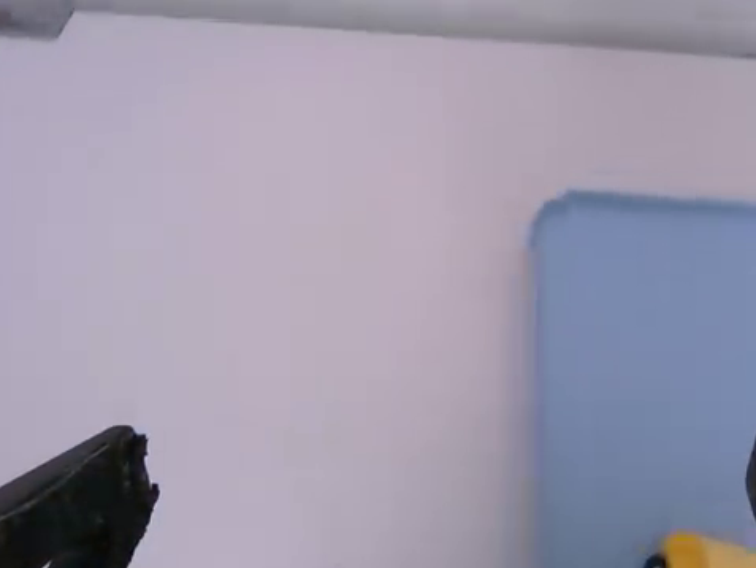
- Is the blue tray at pixel [647, 351] found on the right side of the jaws from the camera's view?
- Yes.
- Along the gripper's axis, how far is the blue tray at pixel [647, 351] ahead of the jaws? Reply in plain English.
- Counting only the direction the gripper points, the blue tray at pixel [647, 351] is ahead of the jaw tips by 7.5 inches.
